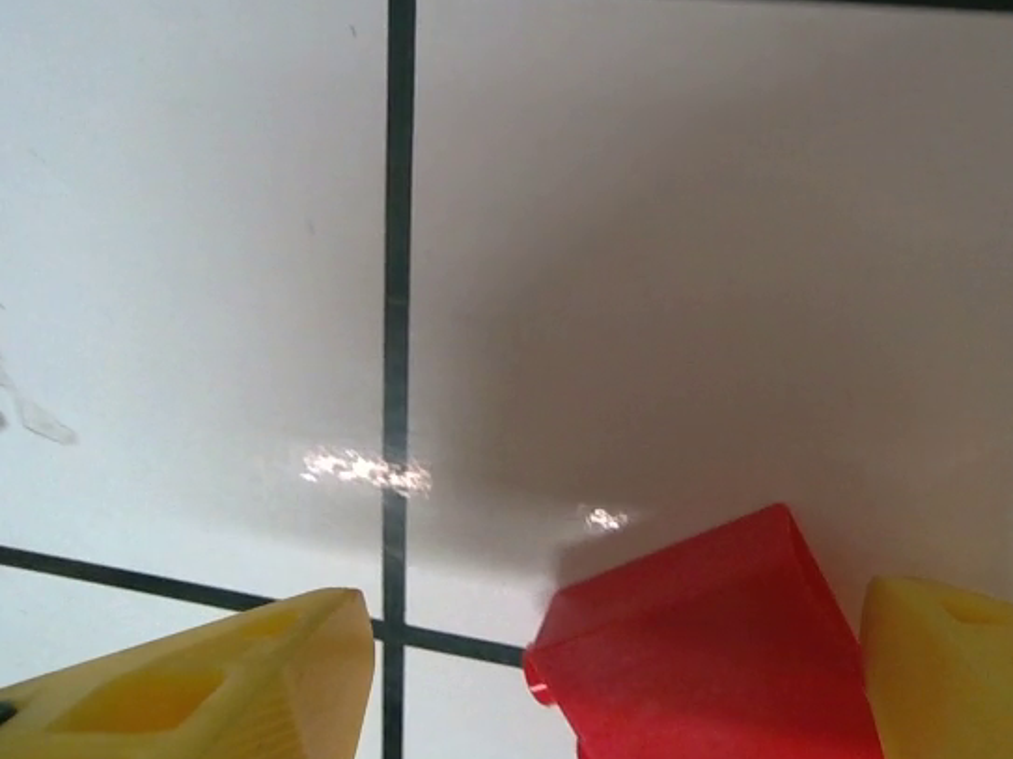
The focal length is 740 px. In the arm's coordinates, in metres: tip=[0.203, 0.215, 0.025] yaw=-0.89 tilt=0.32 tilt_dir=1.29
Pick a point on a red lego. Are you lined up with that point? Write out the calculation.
Red lego: at (698, 664)
Going straight down, the gripper lands at: (621, 594)
Error right in the picture ≈ 0.011 m
Error up in the picture ≈ -0.007 m
Picture right, in the arm's axes = (cos(yaw), sin(yaw)) = (cos(-0.89), sin(-0.89)) = (0.629, -0.777)
Picture up, in the arm's axes = (-sin(yaw), cos(yaw)) = (0.777, 0.629)
Move = error right × picture right + error up × picture up = 0.011 × (0.629, -0.777) + (-0.007) × (0.777, 0.629) = (0.001, -0.013) m
Target = tip + move = (0.203, 0.215) + (0.001, -0.013) = (0.204, 0.202) m
Distance to move = √(0.001² + (-0.013)²) = 0.013 m
Lined up (within 0.02 m)? 0.013 < 0.02, so yes
